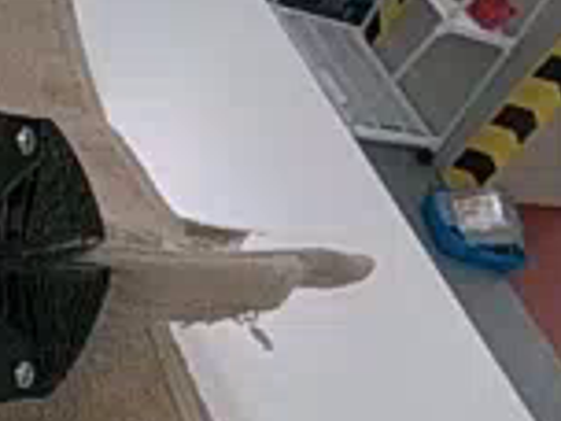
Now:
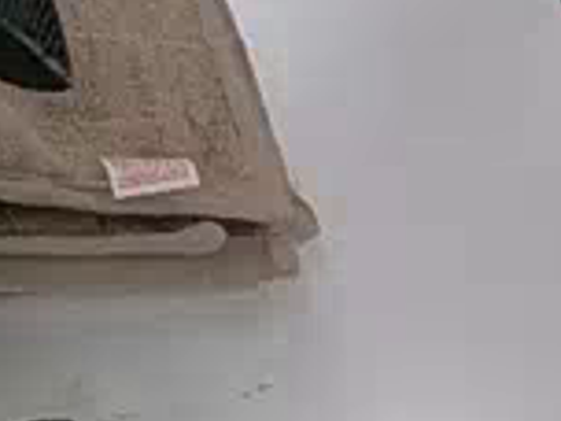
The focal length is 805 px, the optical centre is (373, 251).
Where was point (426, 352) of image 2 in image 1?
out of view
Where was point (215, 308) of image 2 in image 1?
out of view
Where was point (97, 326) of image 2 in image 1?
out of view
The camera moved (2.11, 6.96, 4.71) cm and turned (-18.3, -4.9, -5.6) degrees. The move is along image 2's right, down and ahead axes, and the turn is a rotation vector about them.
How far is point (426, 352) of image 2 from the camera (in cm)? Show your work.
In image 1: out of view, so can't triangulate
Estimated depth ≈ 30.6 cm
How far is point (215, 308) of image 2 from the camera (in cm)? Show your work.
In image 1: out of view, so can't triangulate
Estimated depth ≈ 26.2 cm
